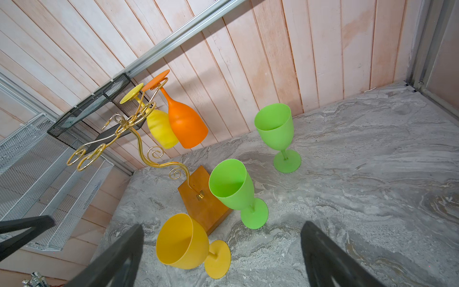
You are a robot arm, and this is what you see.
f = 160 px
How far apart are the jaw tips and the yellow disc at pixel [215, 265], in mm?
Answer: 372
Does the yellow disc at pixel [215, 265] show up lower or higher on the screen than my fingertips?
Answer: lower
